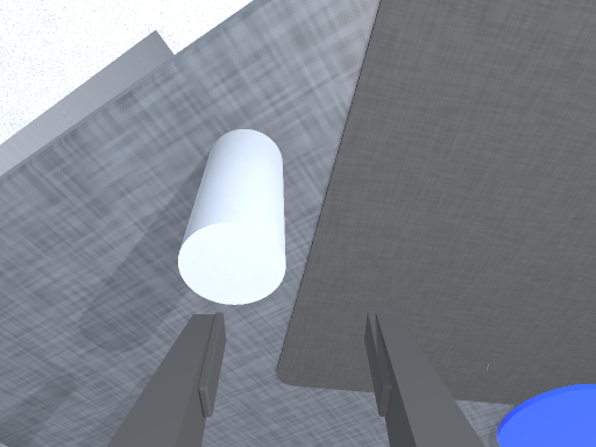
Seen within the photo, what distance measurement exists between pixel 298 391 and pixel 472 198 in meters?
0.181

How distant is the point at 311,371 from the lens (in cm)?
27.9

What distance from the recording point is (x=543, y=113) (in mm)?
183

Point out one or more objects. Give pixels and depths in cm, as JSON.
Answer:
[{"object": "cylinder", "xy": [236, 222], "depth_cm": 12.2}, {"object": "coaster", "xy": [552, 419], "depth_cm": 32.0}]

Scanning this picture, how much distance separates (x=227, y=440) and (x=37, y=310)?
0.582 ft

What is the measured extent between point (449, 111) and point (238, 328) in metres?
0.171

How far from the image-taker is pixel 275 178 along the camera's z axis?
160mm

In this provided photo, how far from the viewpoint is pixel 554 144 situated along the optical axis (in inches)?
7.55

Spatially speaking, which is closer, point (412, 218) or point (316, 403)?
point (412, 218)

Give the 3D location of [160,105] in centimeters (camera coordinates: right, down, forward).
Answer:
(-5.8, -5.0, 17.5)

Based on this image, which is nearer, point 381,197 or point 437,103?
point 437,103

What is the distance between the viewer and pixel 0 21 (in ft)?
3.237

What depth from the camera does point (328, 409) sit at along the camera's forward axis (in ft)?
1.012

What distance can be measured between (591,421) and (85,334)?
0.377 metres

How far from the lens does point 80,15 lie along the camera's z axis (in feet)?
3.239

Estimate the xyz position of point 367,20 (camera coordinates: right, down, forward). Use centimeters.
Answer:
(2.7, -7.9, 16.0)

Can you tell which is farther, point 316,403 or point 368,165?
point 316,403

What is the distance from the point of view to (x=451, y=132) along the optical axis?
0.186 m
